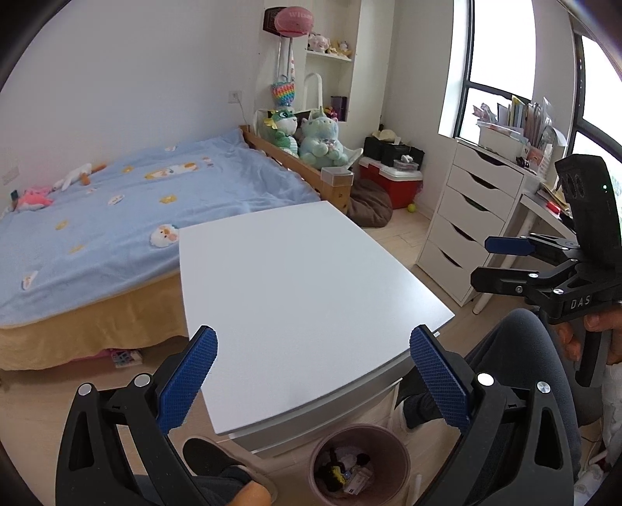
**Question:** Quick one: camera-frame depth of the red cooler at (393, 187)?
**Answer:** 153.7 cm

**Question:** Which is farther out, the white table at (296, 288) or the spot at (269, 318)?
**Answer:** the white table at (296, 288)

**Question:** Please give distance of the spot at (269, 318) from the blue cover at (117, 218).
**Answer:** 70.6 cm

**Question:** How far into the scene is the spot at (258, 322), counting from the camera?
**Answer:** 28.0 cm

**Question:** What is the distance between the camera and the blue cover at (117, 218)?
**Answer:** 58.5 cm

